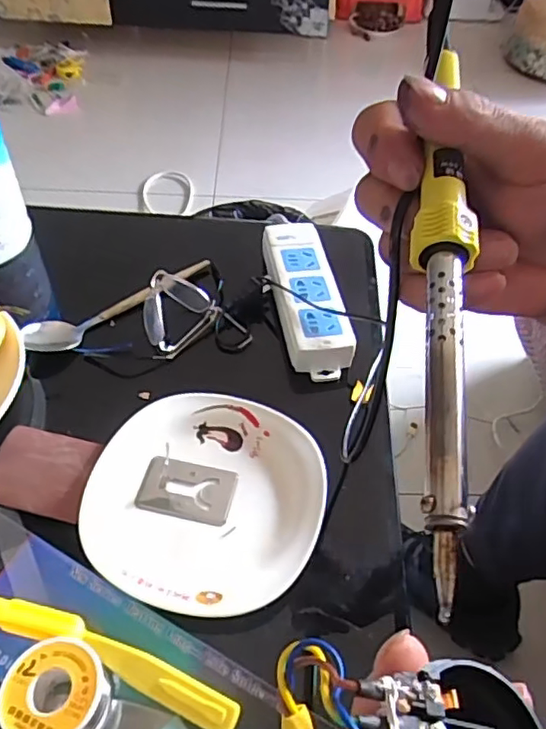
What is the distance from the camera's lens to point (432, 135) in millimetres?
217

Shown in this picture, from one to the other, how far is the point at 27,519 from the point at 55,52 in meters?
1.594

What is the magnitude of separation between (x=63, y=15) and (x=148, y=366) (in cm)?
149.1

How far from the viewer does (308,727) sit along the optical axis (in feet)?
0.561

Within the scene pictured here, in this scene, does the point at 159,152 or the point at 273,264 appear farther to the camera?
the point at 159,152

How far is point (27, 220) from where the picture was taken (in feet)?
1.987

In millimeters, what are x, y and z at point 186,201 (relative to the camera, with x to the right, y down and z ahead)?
(-205, -384, 1386)

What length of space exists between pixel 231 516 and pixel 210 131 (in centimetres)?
182.6

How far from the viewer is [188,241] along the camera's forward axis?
65.0cm

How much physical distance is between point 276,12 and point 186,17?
0.270 meters

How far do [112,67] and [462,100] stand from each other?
1734 millimetres

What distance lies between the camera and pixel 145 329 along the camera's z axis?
53.4 cm

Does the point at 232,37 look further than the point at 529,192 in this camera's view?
Yes

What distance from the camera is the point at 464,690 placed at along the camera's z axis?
0.158 metres

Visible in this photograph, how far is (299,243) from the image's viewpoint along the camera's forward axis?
1.888ft

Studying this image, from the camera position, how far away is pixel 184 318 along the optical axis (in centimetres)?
55.6

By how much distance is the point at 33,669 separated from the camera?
1.088 feet

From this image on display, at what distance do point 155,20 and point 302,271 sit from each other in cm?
146.4

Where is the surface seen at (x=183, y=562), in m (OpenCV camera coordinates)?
(-0.059, 0.130, 0.390)

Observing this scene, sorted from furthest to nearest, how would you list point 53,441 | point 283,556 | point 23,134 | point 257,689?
point 23,134 → point 53,441 → point 283,556 → point 257,689

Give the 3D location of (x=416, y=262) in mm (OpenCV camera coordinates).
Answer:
(53, -37, 215)

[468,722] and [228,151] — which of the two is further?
[228,151]

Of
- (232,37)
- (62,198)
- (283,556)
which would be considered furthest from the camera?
(232,37)
